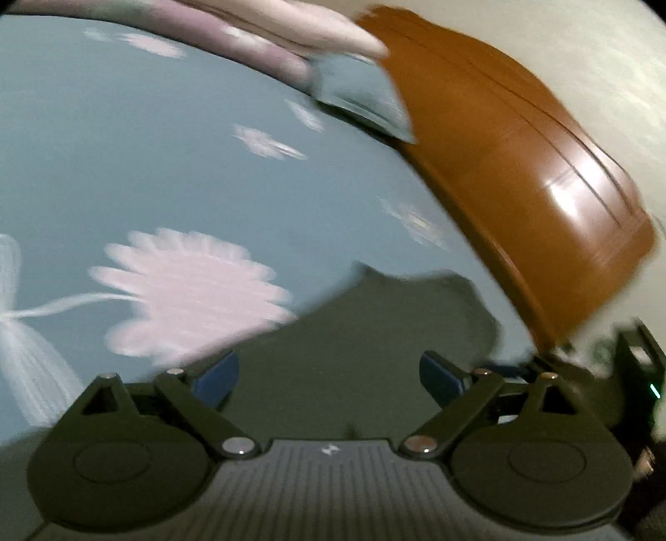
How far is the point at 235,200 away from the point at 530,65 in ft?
4.293

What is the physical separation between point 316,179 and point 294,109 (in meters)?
0.304

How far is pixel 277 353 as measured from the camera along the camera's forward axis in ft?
0.649

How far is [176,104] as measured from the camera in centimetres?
33.5

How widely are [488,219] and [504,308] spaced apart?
0.309 metres

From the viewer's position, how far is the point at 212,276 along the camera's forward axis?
0.218 meters

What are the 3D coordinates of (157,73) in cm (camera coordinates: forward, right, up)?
(35.6, -27.4, 33.3)

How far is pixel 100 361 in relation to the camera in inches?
5.01

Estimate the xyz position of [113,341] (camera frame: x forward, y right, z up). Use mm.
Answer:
(139, -118, -33)

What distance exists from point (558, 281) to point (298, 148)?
82.5cm

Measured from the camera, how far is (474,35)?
950 millimetres

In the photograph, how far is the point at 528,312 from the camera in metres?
0.801

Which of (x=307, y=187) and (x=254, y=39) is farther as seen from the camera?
(x=254, y=39)

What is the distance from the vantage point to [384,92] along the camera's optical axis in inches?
34.57

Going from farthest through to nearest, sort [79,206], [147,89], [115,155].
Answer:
[147,89] → [115,155] → [79,206]

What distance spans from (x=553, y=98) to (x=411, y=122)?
1.914 feet

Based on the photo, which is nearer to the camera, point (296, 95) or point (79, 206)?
point (79, 206)

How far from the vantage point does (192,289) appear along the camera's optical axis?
0.654 feet

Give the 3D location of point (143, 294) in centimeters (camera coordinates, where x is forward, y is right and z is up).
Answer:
(16.9, -11.6, -0.8)

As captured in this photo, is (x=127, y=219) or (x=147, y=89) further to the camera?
(x=147, y=89)

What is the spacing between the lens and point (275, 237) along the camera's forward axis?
0.299 metres

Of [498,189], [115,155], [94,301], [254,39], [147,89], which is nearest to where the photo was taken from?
[94,301]

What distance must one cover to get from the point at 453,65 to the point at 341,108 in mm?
604
